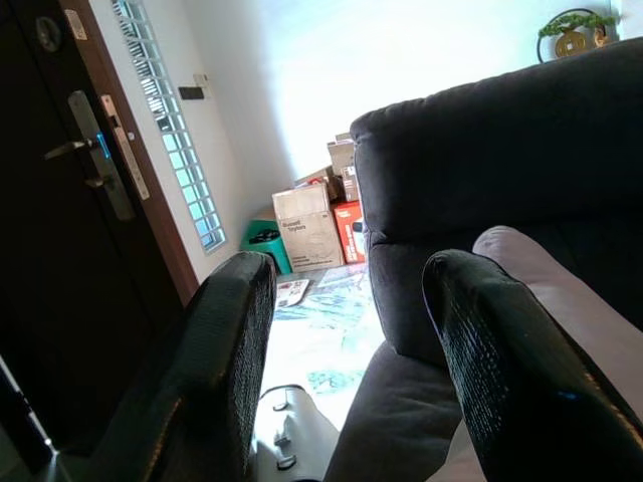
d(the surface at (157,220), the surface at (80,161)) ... 20 cm.
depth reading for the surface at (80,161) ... 87 cm.
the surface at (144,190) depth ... 88 cm.
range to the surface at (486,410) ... 7 cm.
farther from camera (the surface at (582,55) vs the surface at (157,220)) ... The surface at (157,220).
